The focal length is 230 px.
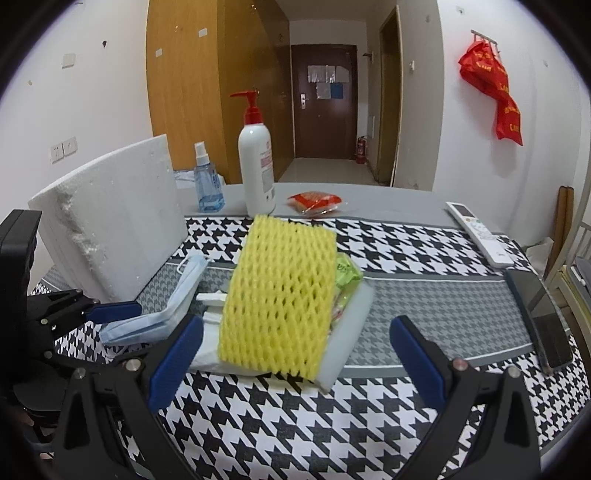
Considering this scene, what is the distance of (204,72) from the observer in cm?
95.5

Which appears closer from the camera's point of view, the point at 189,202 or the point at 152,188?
the point at 152,188

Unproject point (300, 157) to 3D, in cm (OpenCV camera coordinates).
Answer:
(7.7, -158.7, 360.7)

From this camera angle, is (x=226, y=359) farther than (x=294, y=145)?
No

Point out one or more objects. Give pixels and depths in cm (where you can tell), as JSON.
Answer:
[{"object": "red packet", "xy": [314, 201], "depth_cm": 34.1}, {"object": "remote control", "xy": [477, 233], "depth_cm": 26.7}, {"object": "green wrapper", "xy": [345, 275], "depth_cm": 17.8}, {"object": "table", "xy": [425, 295], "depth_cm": 20.6}, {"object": "yellow foam net", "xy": [277, 299]}, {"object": "small blue spray bottle", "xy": [207, 181], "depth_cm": 35.5}]

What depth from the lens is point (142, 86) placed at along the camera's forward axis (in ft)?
3.096

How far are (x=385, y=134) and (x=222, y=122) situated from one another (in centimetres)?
189.8

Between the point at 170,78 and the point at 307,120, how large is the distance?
263.3 cm

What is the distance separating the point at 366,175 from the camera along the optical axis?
279.8cm

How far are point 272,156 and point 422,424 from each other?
8.370 ft

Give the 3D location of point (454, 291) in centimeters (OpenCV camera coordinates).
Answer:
(17.8, 4.5, 20.6)

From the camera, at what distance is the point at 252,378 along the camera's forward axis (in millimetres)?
151

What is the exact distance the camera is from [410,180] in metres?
1.463

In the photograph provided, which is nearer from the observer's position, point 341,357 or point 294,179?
point 341,357

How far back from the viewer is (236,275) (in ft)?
0.492

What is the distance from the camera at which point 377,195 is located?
415 mm

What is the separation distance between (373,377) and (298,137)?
380.1cm

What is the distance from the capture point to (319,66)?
8.592ft
